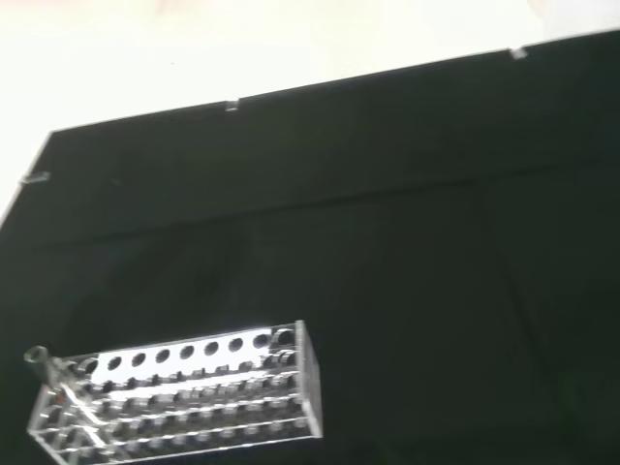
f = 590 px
Q: Camera-wise, the surface at x=417, y=430 or the surface at x=233, y=256, which is closer?
[A] the surface at x=417, y=430
[B] the surface at x=233, y=256
A: A
Q: Camera-wise, the surface at x=593, y=285 or the surface at x=139, y=150, which is closer?
[A] the surface at x=593, y=285
[B] the surface at x=139, y=150
A: A
Q: Camera-wise, the surface at x=451, y=46 or the surface at x=462, y=310, which is closer?
[A] the surface at x=462, y=310
[B] the surface at x=451, y=46
A: A
Q: In three-dimensional space, how far apart are the surface at x=109, y=438 and the surface at x=593, y=285?
[A] 20 inches
[B] 62 inches
[C] 35 inches
A: A
Q: What's the depth of the surface at x=109, y=438 in this frame?
[A] 22 inches
[B] 11 inches
[C] 5 inches
A: A
Q: Distance of the surface at x=139, y=150 relative to the surface at x=233, y=256?
[A] 14 inches
[B] 21 inches
[C] 33 inches
A: A
Q: What's the spatial distance between the surface at x=462, y=310 and the surface at x=451, y=46?
[A] 90 inches
[B] 32 inches
[C] 45 inches
[D] 64 inches
A: C
